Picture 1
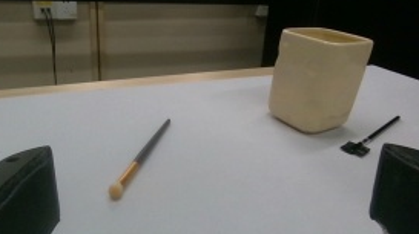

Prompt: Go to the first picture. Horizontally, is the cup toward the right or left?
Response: Right.

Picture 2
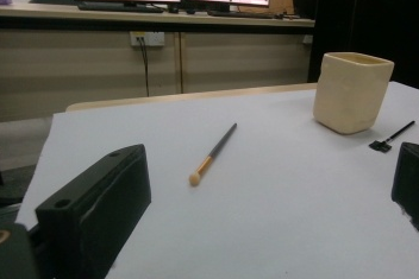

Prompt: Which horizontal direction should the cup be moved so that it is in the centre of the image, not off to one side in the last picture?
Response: Left.

